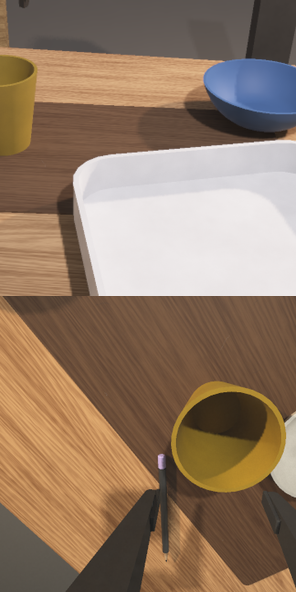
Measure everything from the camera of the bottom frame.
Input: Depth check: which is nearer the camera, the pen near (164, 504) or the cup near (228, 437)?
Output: The closer one is the cup.
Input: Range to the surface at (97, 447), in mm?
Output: I'd estimate 265 mm.
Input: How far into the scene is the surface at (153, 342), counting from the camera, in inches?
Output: Depth: 8.5 in.
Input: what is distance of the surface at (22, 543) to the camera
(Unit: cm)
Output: It's roughly 164.6 cm from the lens.
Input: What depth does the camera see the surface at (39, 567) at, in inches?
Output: The depth is 67.5 in.
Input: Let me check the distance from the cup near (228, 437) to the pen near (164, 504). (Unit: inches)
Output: They're about 4.0 in apart.
